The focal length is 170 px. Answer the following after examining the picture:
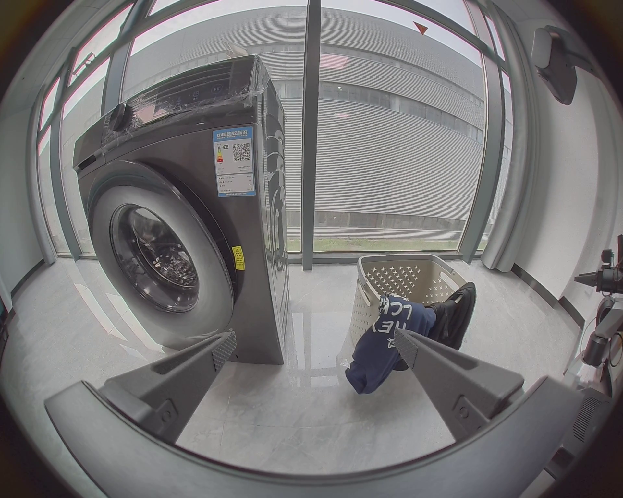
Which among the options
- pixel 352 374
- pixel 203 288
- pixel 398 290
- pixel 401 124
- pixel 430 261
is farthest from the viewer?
pixel 401 124

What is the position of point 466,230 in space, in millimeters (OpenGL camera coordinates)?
(1443, 174, -1218)

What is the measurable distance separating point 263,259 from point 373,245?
1.098 meters

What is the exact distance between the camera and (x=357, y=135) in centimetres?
88.8

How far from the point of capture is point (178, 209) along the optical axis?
224mm

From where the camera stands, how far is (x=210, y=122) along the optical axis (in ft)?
0.655

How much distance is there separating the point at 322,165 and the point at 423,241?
1.043 metres

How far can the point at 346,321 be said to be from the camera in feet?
2.459

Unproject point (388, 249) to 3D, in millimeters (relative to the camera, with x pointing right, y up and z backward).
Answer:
(620, -6, -1284)

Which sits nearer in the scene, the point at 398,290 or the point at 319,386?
the point at 319,386

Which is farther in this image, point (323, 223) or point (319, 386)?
point (323, 223)

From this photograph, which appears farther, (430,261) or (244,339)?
(430,261)

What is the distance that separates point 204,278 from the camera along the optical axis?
0.972 ft

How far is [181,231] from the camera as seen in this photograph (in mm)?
252

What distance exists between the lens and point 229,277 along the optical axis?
0.283 meters

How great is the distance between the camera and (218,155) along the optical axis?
0.227 m

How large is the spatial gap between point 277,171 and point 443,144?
1.282 m

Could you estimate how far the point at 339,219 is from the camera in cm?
114.0

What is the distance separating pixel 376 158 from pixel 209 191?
103.5 cm

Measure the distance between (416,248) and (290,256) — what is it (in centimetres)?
104.9

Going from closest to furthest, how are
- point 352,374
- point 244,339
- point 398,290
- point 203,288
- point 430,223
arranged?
point 203,288, point 352,374, point 244,339, point 398,290, point 430,223

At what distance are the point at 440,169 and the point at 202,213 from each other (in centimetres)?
146.5

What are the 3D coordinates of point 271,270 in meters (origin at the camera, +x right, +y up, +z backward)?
(-0.088, -0.049, -0.369)
